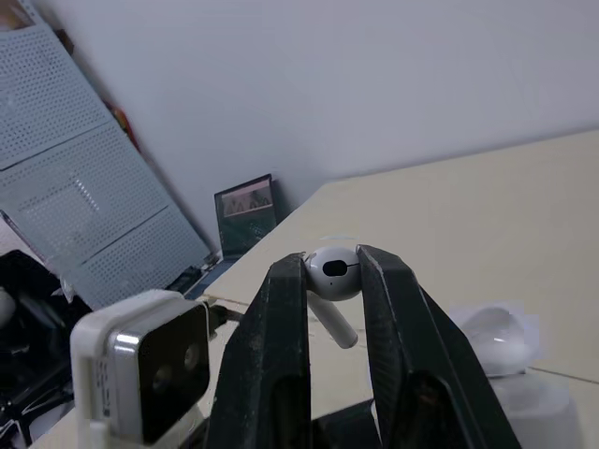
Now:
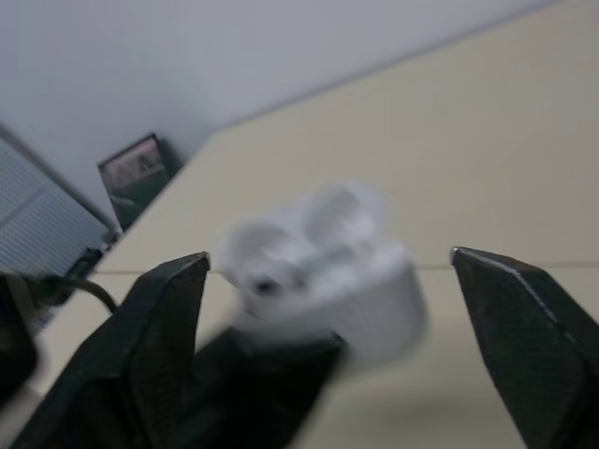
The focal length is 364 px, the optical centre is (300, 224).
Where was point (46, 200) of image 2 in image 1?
[166, 218]
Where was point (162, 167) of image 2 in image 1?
[270, 205]
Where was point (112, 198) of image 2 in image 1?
[220, 225]
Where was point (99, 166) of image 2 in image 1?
[216, 195]
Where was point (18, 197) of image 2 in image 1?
[146, 212]
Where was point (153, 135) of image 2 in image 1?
[269, 175]
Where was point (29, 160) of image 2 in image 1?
[161, 182]
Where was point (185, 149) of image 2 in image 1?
[295, 193]
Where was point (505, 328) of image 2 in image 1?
on the gripper
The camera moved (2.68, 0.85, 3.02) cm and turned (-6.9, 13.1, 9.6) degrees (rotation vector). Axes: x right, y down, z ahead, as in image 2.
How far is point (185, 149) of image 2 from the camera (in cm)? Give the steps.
Same point in image 1: (295, 193)
Lens distortion: small
Without the rotation = (295, 193) rotated by (6.9, -13.1, -9.6) degrees = (200, 155)
Parallax in x = 200 − 185 = 15 px
Pixels from centre = 200 − 300 = -100 px
Depth = (focal length × move right − pixels from centre × move ahead) ÷ parallax = (364 × 2.68 − (-100) × 3.02) ÷ 15 = (975.52 − (-302)) ÷ 15 = 1277.52 ÷ 15 = 85.2 cm
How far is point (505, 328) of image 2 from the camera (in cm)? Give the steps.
Same point in image 1: it moves with the camera, so can't triangulate
Depth by eye ≈ 7.7 cm
